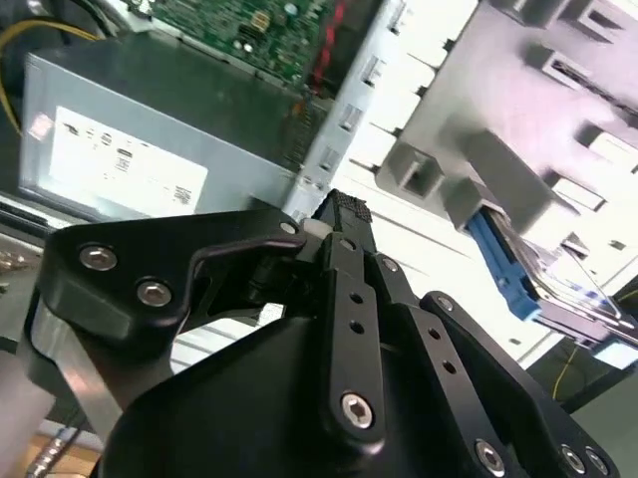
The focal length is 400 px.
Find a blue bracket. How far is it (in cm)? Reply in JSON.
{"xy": [508, 274], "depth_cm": 27.5}
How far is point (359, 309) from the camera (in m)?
0.09
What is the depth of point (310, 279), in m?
0.12
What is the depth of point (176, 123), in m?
0.20
